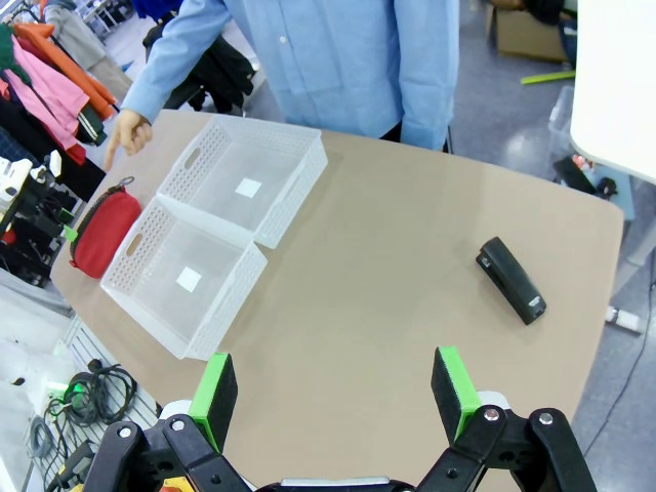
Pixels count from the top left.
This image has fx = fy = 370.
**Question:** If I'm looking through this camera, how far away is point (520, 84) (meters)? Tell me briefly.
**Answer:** The camera sees point (520, 84) at a depth of 1.72 m.

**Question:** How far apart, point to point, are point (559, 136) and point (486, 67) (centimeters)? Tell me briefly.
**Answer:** In the real scene, point (559, 136) and point (486, 67) are separated by 79 cm, point to point.

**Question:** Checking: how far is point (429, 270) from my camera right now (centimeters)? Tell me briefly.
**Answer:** Point (429, 270) sits 51 cm from the camera.

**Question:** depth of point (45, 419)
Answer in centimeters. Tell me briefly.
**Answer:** The depth of point (45, 419) is 74 cm.

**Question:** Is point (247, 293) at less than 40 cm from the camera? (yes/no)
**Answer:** No.

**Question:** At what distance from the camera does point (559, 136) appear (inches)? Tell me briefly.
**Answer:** Point (559, 136) has a depth from the camera of 53 in.

